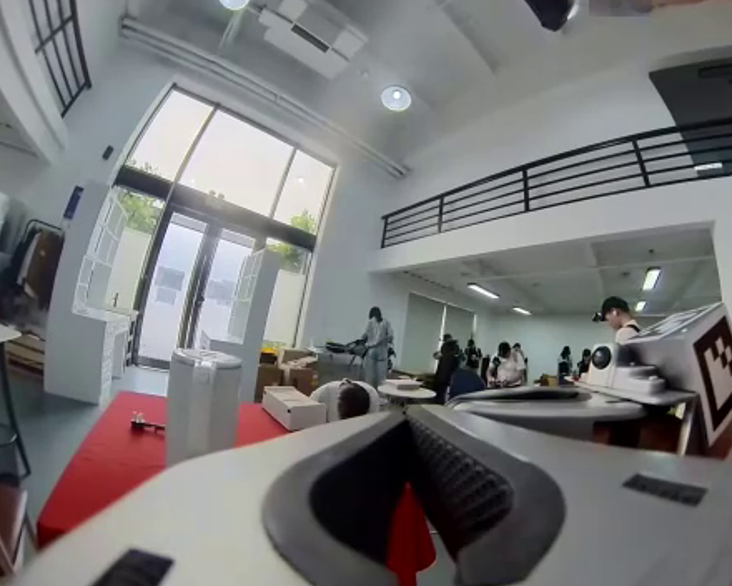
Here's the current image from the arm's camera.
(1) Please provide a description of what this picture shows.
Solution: The picture shows a wide-angle view of a bright, high-ceilinged workspace with a railed balcony, tall windows, a red-covered table bearing a white cylindrical object, and several people working in the background, with part of the gripper in the foreground.
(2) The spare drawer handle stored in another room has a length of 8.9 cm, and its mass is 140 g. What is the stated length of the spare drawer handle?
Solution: 8.9 cm
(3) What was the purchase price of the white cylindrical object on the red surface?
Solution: The price of that object cannot be determined from the photo.
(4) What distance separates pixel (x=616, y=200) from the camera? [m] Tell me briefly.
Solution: About 1.83 metres from the camera.
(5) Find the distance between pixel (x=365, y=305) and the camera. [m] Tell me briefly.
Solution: The camera is 4.88 metres from pixel (x=365, y=305).
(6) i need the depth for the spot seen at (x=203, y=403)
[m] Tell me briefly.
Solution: 0.34 metres, roughly.
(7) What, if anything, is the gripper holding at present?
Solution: Nothing appears to be held.
